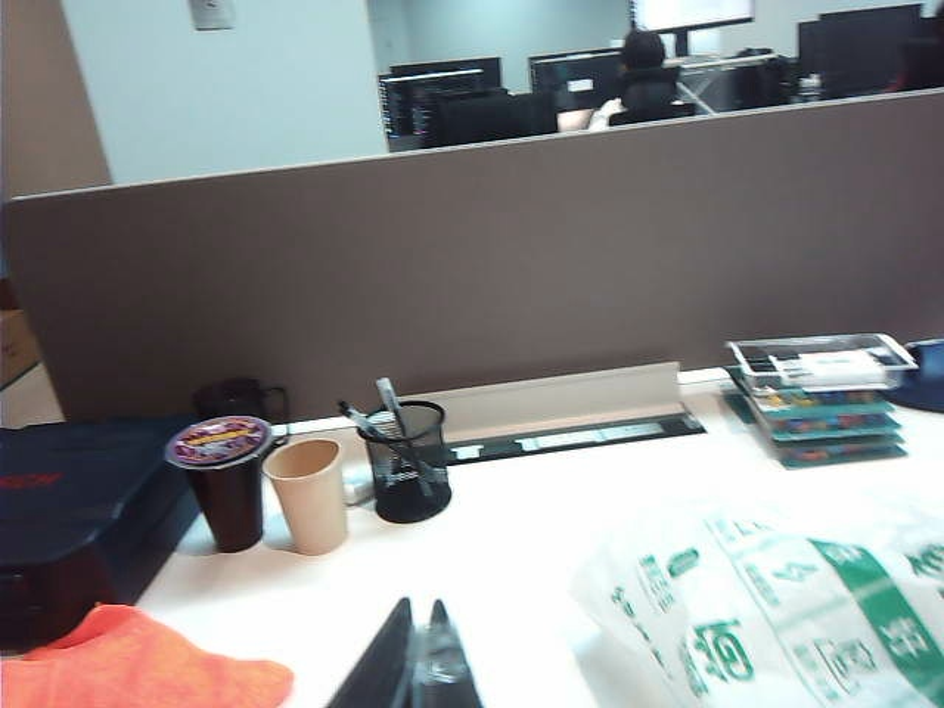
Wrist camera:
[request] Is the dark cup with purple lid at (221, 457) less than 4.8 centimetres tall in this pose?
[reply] No.
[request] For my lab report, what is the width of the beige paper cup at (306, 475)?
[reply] 5.6 centimetres.
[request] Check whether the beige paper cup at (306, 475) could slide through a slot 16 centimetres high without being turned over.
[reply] Yes.
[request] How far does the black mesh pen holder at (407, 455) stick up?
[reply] 9.5 centimetres.
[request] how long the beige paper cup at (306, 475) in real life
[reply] 10.7 centimetres.
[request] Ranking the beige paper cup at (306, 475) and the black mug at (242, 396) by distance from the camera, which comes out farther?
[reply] The black mug.
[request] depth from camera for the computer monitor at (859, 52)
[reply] 399.6 centimetres.
